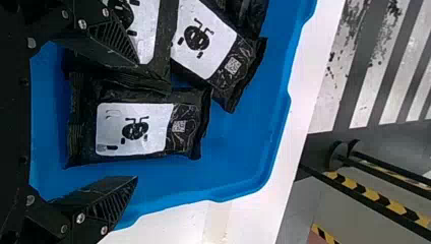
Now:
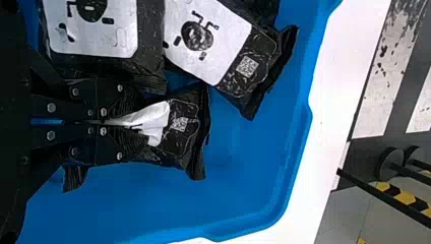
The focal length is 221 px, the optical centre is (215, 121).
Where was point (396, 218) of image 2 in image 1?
[343, 202]
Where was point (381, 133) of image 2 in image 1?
[330, 129]
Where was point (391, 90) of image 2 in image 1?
[338, 91]
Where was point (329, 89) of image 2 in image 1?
[297, 84]
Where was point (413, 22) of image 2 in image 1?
[353, 33]
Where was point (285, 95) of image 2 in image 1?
[269, 85]
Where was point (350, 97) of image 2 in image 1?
[311, 91]
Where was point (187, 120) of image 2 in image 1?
moved
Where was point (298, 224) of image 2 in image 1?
[272, 198]
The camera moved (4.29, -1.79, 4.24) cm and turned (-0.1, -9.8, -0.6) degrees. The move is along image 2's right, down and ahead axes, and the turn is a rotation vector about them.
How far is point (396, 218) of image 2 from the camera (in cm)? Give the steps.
Match in image 1: (343, 202)
Lens distortion: small
Without the rotation = (343, 202) rotated by (0.1, 9.8, 0.6) degrees = (399, 214)
Disparity in y = 214 − 218 = -4 px, too small to triangulate
Depth ≈ 189.1 cm
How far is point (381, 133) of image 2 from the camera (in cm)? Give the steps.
Match in image 1: (330, 129)
Lens distortion: small
Without the rotation = (330, 129) rotated by (0.1, 9.8, 0.6) degrees = (383, 131)
Disparity in x = 383 − 381 = 2 px, too small to triangulate
Depth ≈ 178.5 cm
